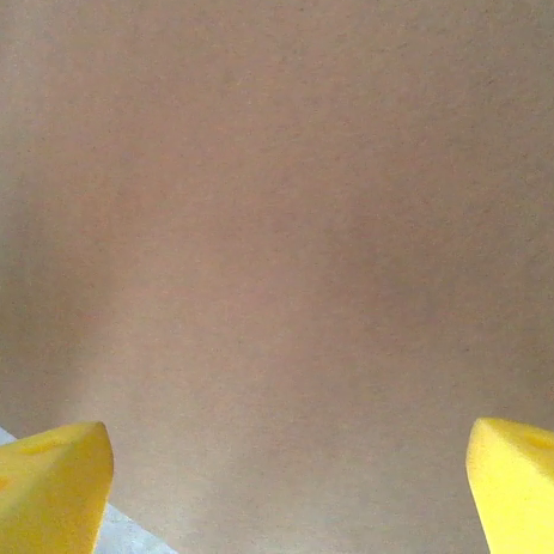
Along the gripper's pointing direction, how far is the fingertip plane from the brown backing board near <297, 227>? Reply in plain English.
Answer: The fingertips would draw even with the brown backing board near <297, 227> after a forward move of 8.3 centimetres.
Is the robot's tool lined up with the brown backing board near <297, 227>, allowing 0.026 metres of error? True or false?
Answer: True.
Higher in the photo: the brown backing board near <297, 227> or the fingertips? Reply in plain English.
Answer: In the photo, the brown backing board near <297, 227> appears higher than the fingertips.
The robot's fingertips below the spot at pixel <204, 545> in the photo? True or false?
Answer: False.
